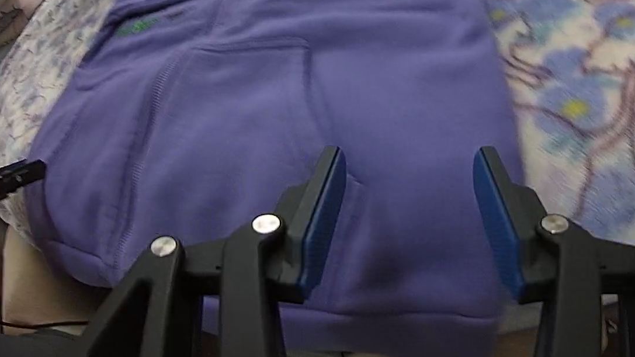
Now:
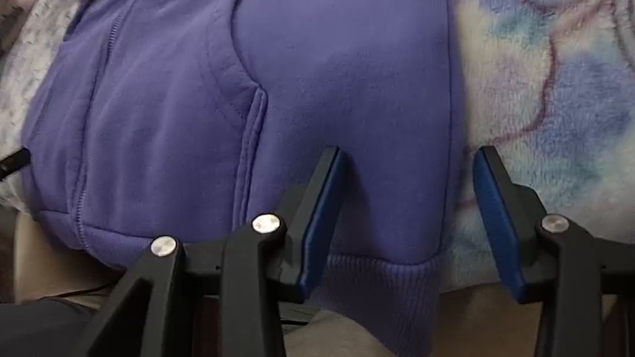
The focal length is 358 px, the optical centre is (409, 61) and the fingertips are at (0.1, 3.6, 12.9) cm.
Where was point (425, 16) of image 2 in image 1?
[499, 134]
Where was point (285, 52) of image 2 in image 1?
[380, 152]
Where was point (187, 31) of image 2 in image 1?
[255, 107]
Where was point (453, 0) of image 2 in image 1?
[516, 120]
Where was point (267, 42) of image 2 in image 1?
[357, 139]
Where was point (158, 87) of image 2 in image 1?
[233, 161]
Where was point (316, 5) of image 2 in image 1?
[399, 110]
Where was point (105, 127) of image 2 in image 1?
[163, 187]
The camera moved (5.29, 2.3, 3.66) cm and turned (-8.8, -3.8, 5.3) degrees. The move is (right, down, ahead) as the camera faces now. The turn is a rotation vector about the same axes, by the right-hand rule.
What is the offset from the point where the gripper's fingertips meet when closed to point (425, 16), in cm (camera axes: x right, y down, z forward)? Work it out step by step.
Match in image 1: (499, 134)
Lens distortion: small
With the camera's turn undone = (499, 134) rotated by (8.8, 3.8, -5.3) degrees = (527, 69)
Shift in x = 527 - 425 = 102 px
Pixels from centre = 527 - 409 = 118 px
Depth = (focal length * move right - pixels from centre * move ahead) / shift = (358 * 5.29 - 118 * 3.66) / 102 = (1893.82 - 431.88) / 102 = 1461.94 / 102 = 14.3 cm
Right of the camera = (x - centre x) * depth / focal length = (425 - 409) * 14.3 / 358 = 0.6 cm
Down from the camera = (y - centre y) * depth / focal length = (16 - 61) * 14.3 / 358 = -1.8 cm
From the fingertips = (right, down, depth) - fingertips = (0.6, -1.8, 14.3) - (0.1, 3.6, 12.9) = (0.5, -5.4, 1.4) cm
Would closing now pinch that exact spot? no
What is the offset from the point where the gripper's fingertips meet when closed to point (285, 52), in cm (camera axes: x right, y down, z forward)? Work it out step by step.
Match in image 1: (380, 152)
Lens distortion: small
With the camera's turn undone = (380, 152) rotated by (8.8, 3.8, -5.3) degrees = (410, 96)
Shift in x = 410 - 285 = 125 px
Pixels from centre = 410 - 409 = 1 px
Depth = (focal length * move right - pixels from centre * move ahead) / shift = (358 * 5.29 - 1 * 3.66) / 125 = (1893.82 - 3.66) / 125 = 1890.16 / 125 = 15.1 cm
Right of the camera ~ -5.4 cm
Down from the camera ~ -0.4 cm
From the fingertips = (right, down, depth) - fingertips = (-5.4, -0.4, 15.1) - (0.1, 3.6, 12.9) = (-5.5, -4.0, 2.2) cm
Would closing now pinch that exact spot? no
